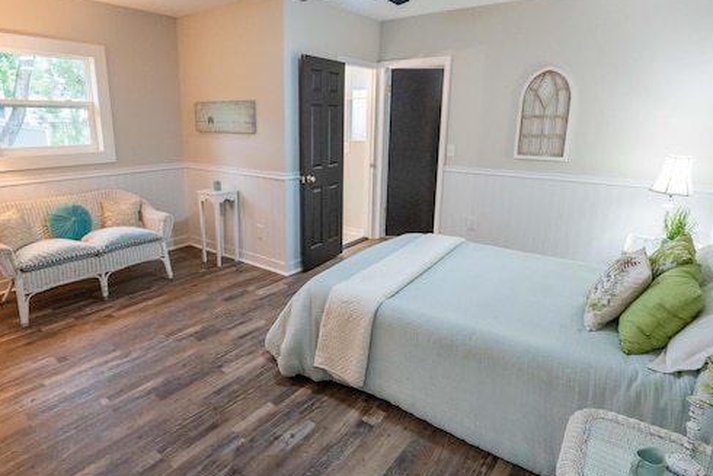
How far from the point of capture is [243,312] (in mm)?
3217

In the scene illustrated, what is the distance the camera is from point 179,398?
87.8 inches

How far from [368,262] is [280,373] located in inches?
33.5

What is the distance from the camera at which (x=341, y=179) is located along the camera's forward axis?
4.39 m

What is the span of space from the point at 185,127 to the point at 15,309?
2434 mm

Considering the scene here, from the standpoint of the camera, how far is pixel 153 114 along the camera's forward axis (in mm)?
4212

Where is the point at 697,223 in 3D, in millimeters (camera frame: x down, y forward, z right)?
(-126, 3433, 2554)

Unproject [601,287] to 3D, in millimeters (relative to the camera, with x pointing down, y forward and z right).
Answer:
(221, 2079, 1121)

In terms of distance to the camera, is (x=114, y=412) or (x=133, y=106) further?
(x=133, y=106)

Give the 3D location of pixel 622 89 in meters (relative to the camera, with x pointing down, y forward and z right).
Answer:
(-1.23, 3.57, 2.15)

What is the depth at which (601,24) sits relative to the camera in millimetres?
3534

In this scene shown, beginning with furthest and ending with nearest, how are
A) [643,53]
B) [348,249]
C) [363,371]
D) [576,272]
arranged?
[348,249] → [643,53] → [576,272] → [363,371]

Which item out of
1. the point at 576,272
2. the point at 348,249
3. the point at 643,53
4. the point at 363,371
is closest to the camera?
the point at 363,371

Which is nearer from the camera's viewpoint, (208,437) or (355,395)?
(208,437)

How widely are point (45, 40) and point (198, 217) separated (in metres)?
2.25

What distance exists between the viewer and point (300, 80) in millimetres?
3652

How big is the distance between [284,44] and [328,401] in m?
2.85

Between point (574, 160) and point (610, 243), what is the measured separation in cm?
78

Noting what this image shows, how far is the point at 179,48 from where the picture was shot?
4262mm

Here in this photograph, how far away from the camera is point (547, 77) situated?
12.6ft

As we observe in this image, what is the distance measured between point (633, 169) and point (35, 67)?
5.19 metres

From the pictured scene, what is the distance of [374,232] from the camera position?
5210mm
